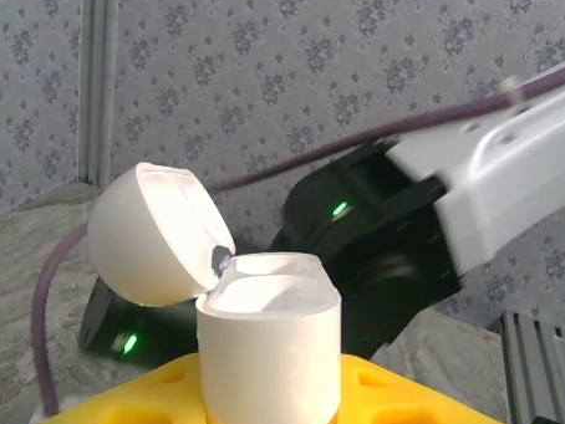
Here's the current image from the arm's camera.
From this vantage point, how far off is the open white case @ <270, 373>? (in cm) The open white case @ <270, 373> sits about 6.3 centimeters away.
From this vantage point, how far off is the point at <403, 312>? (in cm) The point at <403, 312> sits about 21.5 centimeters away.
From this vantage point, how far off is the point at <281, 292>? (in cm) The point at <281, 292> sits about 7.0 centimeters away.
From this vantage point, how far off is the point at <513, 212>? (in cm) The point at <513, 212> sits about 22.7 centimeters away.
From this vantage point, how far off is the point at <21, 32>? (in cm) The point at <21, 32> sits about 65.1 centimeters away.
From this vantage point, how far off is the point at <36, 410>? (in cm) The point at <36, 410> sits about 42.2 centimeters away.
